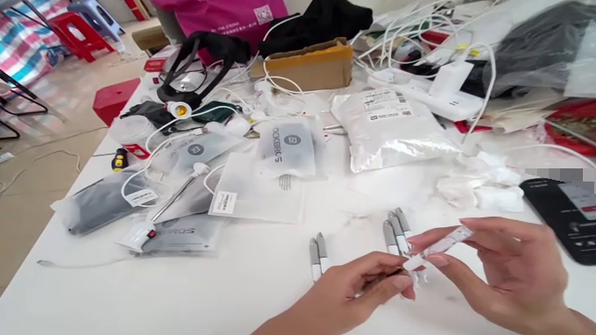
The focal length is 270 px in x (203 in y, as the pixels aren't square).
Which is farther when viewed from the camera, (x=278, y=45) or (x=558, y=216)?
(x=278, y=45)

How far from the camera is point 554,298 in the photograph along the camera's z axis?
181mm

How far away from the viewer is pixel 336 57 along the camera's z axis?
0.632 metres

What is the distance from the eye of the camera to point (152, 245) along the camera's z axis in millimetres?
399

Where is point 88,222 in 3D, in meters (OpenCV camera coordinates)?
(-0.374, 0.130, 0.470)

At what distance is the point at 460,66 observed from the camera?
52.7 cm

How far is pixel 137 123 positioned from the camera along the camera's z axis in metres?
0.617

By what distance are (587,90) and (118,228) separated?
79.4cm

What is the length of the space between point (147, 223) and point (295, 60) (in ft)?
1.677

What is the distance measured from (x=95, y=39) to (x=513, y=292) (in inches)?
176.03

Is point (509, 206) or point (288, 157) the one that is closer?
point (509, 206)

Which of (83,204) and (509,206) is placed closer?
(509,206)

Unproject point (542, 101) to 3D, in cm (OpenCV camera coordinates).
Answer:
(40.0, -13.4, 49.7)

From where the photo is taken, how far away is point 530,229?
185 mm

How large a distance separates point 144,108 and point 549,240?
78.9 cm

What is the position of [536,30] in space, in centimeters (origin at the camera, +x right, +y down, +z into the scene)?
(39.0, -28.4, 53.5)

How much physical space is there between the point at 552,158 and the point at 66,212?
83.4cm

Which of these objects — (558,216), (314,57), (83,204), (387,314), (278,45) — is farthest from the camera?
(278,45)

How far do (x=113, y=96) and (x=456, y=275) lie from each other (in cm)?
182.5

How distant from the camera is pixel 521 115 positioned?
0.492 metres

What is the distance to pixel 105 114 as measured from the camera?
1.501 m

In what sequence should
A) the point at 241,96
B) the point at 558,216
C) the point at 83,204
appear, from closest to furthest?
1. the point at 558,216
2. the point at 83,204
3. the point at 241,96

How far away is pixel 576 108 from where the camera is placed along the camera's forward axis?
47.9 centimetres
